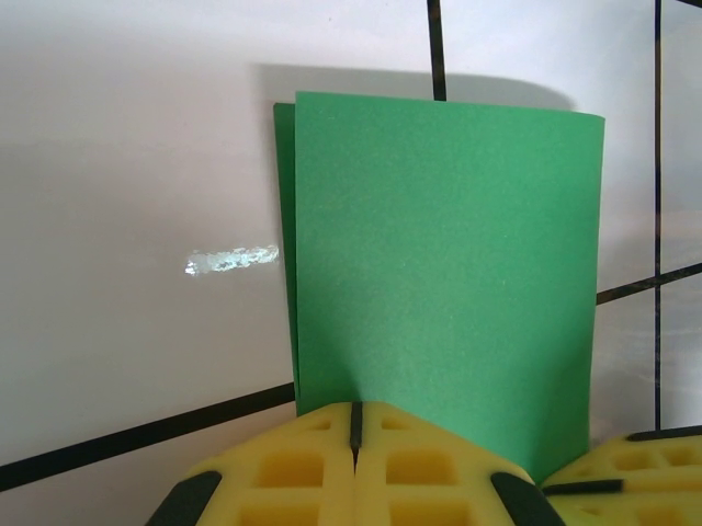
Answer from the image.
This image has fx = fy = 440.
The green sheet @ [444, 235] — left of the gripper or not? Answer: No.
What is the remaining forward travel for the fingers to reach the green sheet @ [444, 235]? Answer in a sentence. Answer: The forward distance from the fingertips along the approach axis to the green sheet @ [444, 235] is 0.027 meters.
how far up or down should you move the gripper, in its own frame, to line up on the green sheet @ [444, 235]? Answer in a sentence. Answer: The TCP, moving up or down in the tool frame to center on the green sheet @ [444, 235], needs to go 0.033 meters up.
